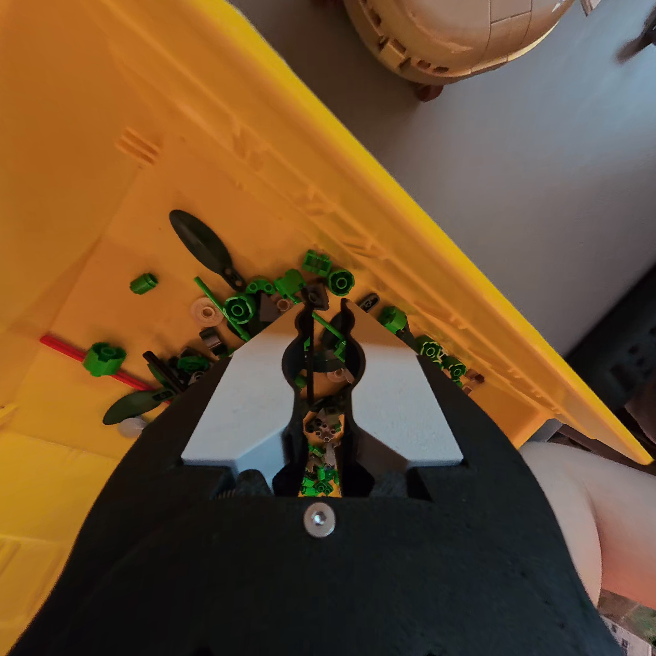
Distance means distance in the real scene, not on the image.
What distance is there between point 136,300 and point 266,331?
8.5cm

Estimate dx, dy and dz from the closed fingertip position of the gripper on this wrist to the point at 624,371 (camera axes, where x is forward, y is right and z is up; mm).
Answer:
(92, 265, -53)

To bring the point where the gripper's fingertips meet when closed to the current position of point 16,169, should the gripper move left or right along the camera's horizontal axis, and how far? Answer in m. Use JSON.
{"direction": "left", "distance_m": 0.082}

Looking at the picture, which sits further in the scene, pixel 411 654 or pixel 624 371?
pixel 624 371

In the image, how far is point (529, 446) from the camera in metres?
0.26

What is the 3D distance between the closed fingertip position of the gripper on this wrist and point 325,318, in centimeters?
2.3

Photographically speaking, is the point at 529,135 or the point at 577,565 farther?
the point at 577,565

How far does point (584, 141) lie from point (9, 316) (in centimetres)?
31.4

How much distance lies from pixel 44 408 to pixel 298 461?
0.15 meters

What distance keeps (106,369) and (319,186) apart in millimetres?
140

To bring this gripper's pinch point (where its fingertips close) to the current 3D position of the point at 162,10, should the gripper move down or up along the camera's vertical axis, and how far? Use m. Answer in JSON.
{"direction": "up", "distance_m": 0.039}

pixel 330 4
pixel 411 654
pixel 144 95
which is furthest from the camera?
pixel 330 4

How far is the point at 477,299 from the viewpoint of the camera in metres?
0.08

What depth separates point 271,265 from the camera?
15.3 centimetres

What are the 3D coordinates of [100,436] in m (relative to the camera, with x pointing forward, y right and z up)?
(0.166, -0.138, -0.065)

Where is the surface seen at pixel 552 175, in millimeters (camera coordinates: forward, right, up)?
(179, 146, 99)

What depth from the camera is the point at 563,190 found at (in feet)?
0.61

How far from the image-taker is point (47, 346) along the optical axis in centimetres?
14.0

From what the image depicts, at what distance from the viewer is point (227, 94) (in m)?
0.06

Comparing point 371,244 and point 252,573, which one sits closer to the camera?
point 252,573

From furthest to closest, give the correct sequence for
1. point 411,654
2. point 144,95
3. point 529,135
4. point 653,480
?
1. point 653,480
2. point 529,135
3. point 144,95
4. point 411,654

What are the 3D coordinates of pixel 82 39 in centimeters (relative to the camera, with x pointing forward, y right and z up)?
(6.7, -5.9, 7.0)

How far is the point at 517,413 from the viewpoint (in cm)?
19.7

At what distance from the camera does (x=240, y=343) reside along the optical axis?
16.7 centimetres

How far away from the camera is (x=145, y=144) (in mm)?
112

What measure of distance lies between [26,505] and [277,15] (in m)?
0.26

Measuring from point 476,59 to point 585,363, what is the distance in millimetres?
255
